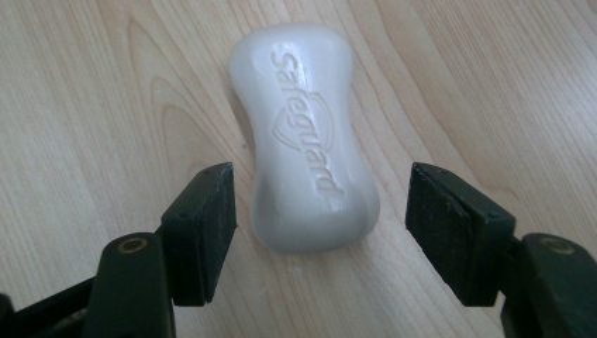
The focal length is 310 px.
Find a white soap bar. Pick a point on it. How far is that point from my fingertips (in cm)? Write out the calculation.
Where the fingertips would meet: at (322, 186), depth ≈ 11.2 cm
White soap bar: at (316, 197), depth ≈ 11.0 cm
Forward = object depth − fingertip depth = 11.0 − 11.2 = -0.2 cm
Right of the fingertips ≈ -0.2 cm
Down from the fingertips ≈ 0.4 cm
Total distance = √(forward² + right² + down²) = √((-0.2)² + (-0.2)² + 0.4²) = 0.5 cm
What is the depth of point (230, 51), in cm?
14.7
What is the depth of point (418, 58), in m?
0.15
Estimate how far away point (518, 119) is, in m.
0.15
